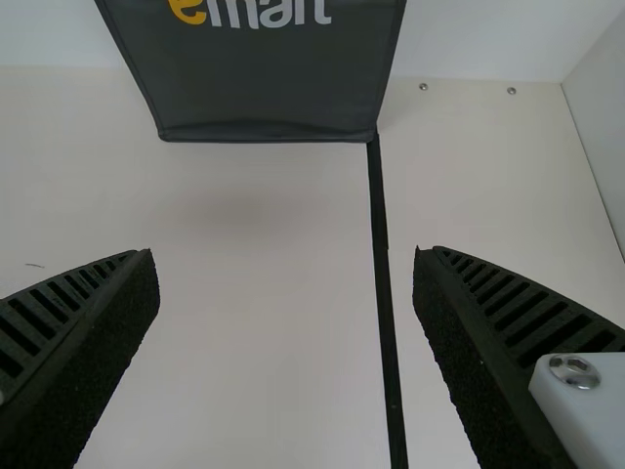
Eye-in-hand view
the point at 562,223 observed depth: 500 mm
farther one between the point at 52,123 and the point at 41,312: The point at 52,123
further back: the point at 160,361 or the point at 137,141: The point at 137,141
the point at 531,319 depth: 79 mm
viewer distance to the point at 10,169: 499 mm
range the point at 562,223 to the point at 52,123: 711 mm
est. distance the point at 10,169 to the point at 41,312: 549 mm
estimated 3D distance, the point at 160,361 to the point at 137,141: 300 mm
